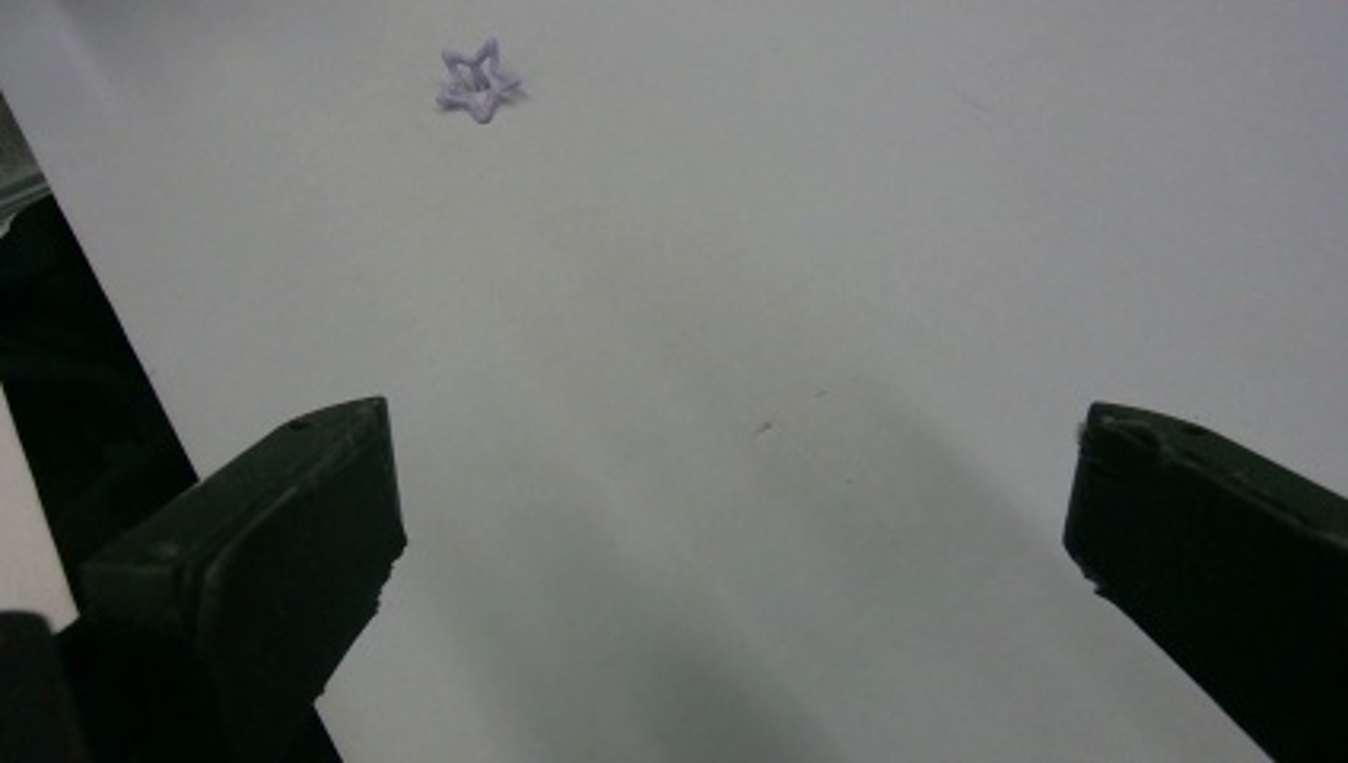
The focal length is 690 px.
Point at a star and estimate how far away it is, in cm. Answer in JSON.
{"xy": [478, 87], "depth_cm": 24.9}
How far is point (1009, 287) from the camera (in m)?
0.204
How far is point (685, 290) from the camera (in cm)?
20.4
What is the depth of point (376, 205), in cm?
22.2
